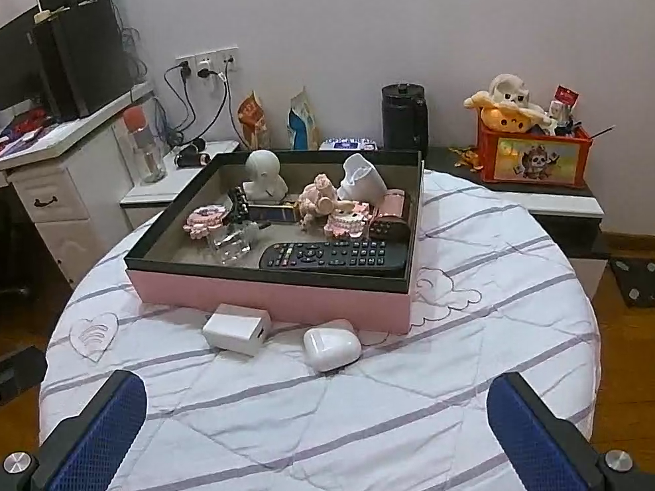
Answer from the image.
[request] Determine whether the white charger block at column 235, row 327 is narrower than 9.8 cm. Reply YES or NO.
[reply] YES
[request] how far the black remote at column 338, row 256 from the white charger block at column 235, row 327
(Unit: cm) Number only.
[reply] 12.6
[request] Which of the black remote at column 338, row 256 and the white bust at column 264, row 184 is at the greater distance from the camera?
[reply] white bust
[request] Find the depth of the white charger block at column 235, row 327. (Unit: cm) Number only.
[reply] 35.1
